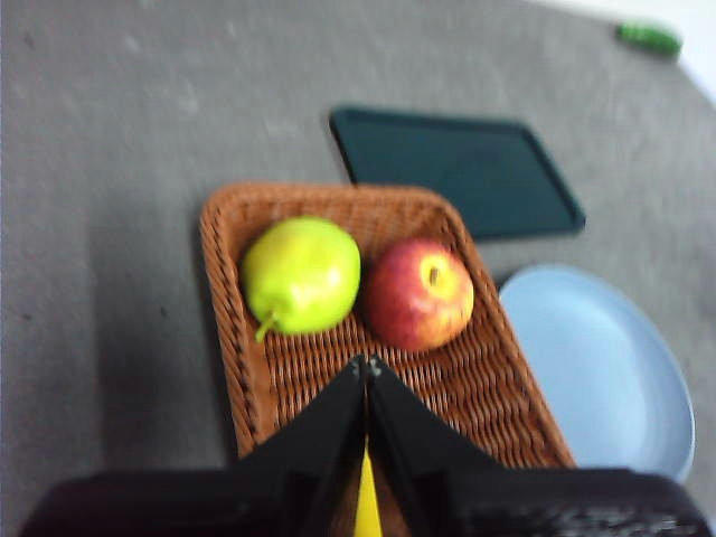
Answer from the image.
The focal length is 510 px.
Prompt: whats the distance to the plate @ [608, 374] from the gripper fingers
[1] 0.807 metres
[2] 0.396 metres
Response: 2

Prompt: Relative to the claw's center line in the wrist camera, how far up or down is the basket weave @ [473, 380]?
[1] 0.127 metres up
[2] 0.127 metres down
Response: 2

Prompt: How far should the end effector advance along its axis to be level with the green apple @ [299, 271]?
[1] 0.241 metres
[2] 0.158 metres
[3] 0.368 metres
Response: 2

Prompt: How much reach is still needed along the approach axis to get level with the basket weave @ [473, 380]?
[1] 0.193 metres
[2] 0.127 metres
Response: 1

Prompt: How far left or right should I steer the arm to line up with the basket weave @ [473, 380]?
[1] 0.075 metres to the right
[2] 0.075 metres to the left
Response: 1

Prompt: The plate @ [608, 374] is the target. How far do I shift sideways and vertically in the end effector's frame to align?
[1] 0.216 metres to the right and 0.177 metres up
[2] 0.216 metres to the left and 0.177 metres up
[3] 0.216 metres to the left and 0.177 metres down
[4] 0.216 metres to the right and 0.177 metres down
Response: 4

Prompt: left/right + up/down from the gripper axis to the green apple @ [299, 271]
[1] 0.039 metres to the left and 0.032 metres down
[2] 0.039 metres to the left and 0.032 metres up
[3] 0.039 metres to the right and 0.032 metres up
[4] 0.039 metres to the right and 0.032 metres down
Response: 1

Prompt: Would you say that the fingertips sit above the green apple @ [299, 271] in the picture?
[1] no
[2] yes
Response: 1

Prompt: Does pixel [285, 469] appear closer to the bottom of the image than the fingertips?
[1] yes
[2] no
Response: 1

